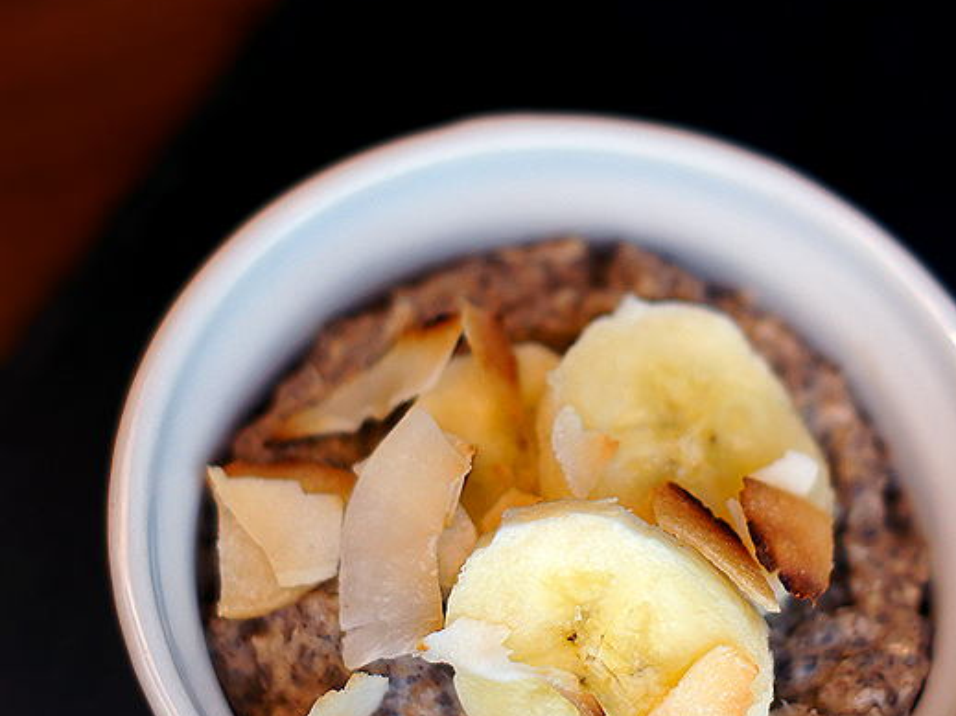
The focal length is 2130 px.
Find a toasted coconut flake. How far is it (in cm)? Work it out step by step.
Position in the image: (398, 538)
Endpoints: (371, 661), (426, 411)
Span in the image = sqrt((426 - 371)^2 + (661 - 411)^2) = 256 px
Actual span: about 2.5 cm
Depth = focal length * actual span / span in the image = 2130 * 2.5 / 256 = 20.8 cm
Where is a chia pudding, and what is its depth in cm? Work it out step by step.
Position in the image: (422, 704)
Endpoints: (207, 577), (931, 637)
Span in the image = sqrt((931 - 207)^2 + (637 - 577)^2) = 726 px
Actual span: about 7.3 cm
Depth = focal length * actual span / span in the image = 2130 * 7.3 / 726 = 21.4 cm
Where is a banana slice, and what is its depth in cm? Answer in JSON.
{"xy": [608, 654], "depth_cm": 20.6}
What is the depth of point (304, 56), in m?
0.29
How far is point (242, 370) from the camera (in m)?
0.23
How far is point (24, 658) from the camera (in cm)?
24.8
